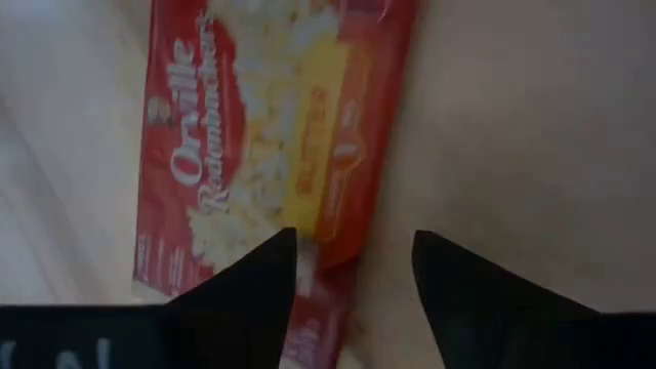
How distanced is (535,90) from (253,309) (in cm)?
8.9

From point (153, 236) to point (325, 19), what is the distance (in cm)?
11.1

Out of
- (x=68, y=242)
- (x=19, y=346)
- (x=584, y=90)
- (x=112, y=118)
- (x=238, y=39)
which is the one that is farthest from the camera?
(x=68, y=242)

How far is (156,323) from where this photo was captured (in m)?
0.034

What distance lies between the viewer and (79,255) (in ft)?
0.605

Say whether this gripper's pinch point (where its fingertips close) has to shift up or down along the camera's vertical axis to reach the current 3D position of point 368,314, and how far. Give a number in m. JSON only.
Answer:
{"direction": "down", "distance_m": 0.025}

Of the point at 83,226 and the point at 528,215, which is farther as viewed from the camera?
the point at 83,226

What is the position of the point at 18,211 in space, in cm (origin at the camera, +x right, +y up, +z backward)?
(-19.7, -1.5, -20.8)

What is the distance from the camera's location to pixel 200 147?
0.405ft

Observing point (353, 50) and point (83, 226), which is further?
point (83, 226)

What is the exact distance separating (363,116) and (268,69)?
0.117ft

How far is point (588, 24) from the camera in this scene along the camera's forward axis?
8.3 cm

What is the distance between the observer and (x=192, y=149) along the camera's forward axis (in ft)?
0.410

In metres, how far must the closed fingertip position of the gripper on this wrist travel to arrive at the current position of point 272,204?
0.033

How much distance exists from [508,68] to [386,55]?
34 mm

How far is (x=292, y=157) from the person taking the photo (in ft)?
0.358

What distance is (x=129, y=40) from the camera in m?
0.152

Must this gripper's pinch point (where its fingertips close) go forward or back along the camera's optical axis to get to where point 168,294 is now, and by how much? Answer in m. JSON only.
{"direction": "forward", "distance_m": 0.033}

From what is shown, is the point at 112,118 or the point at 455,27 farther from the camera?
the point at 112,118

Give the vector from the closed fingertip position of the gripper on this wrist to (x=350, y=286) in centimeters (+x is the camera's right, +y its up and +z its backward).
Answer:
(-0.3, -1.5, -0.3)

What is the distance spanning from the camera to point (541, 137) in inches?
3.48

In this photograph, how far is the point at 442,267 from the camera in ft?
0.271

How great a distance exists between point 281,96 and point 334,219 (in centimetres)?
4.3

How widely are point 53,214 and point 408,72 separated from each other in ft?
0.696

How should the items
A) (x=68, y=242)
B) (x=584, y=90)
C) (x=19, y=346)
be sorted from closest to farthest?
(x=19, y=346), (x=584, y=90), (x=68, y=242)

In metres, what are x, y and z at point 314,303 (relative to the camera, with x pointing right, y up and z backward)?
(-0.006, -0.040, -0.115)

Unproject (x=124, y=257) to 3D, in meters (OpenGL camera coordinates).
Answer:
(-0.105, -0.036, -0.168)
